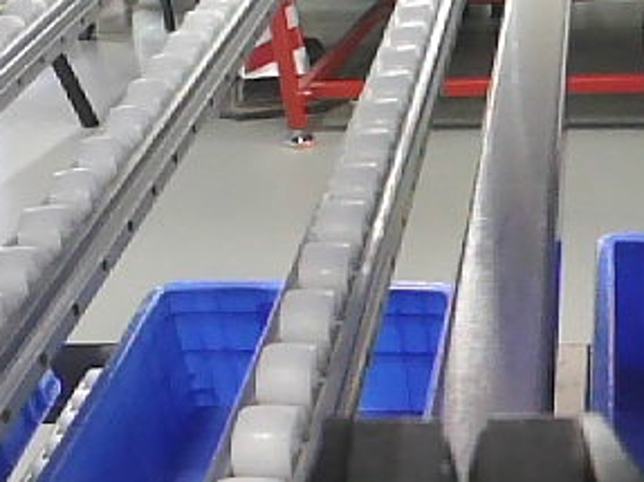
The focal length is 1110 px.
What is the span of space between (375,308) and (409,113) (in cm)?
17.1

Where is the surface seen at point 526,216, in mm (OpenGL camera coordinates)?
(86, 10, -465)

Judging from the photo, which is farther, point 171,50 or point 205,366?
point 205,366

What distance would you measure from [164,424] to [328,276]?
2.237ft

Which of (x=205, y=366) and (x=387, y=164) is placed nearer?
(x=387, y=164)

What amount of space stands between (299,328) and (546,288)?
0.370 feet

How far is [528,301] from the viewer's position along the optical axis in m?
0.410

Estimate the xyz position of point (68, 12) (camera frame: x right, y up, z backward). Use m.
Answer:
(-0.190, 0.174, -0.860)

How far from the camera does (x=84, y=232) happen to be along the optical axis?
596mm

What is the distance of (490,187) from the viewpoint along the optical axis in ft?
1.604

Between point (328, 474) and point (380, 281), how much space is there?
16.95 inches

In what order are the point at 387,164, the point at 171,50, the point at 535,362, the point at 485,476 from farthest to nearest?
1. the point at 171,50
2. the point at 387,164
3. the point at 535,362
4. the point at 485,476

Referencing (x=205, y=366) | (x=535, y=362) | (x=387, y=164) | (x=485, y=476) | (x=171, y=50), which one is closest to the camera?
(x=485, y=476)

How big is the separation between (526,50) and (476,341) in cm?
27.8

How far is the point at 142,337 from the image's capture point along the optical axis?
109.9 cm

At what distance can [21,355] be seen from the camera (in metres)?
0.520

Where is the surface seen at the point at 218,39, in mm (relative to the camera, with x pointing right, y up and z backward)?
(-71, 140, -775)

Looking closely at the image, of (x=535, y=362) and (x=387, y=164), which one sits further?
(x=387, y=164)

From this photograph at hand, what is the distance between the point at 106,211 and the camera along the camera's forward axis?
24.25 inches

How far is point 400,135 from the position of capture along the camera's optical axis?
62.9 cm

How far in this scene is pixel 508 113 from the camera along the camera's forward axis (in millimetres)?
559

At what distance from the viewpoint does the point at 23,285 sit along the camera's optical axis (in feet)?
1.809

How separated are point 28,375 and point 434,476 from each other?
17.22 inches
